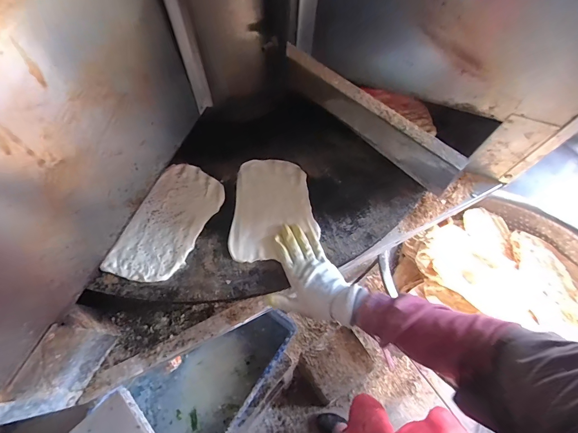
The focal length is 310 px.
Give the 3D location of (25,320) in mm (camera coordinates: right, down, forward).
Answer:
(-292, 116, 340)

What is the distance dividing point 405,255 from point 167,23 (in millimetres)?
830

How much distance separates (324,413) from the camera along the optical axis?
46.43 inches

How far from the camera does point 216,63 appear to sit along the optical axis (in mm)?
520

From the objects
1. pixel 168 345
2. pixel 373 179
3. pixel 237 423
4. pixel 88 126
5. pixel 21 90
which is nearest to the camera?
pixel 21 90

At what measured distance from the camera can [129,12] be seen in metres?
0.34

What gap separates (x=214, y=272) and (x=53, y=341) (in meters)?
0.23

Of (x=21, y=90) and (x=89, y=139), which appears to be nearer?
(x=21, y=90)

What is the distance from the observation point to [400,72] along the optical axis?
1.860 feet

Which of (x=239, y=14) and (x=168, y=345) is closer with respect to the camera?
(x=239, y=14)

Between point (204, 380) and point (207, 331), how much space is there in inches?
14.51

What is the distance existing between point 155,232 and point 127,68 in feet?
0.93

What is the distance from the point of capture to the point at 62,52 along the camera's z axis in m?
0.28

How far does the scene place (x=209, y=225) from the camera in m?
0.56

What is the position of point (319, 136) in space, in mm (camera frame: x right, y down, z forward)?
(63, -169, 646)

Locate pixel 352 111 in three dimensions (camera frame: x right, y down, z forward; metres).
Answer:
(0.097, -0.160, 0.469)

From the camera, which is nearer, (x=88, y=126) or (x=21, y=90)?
(x=21, y=90)

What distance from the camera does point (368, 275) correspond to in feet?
4.09

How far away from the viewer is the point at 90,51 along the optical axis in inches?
12.09

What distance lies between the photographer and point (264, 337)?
0.85 meters

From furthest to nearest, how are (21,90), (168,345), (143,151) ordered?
1. (168,345)
2. (143,151)
3. (21,90)

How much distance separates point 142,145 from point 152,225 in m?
0.18

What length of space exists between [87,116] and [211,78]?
265 mm
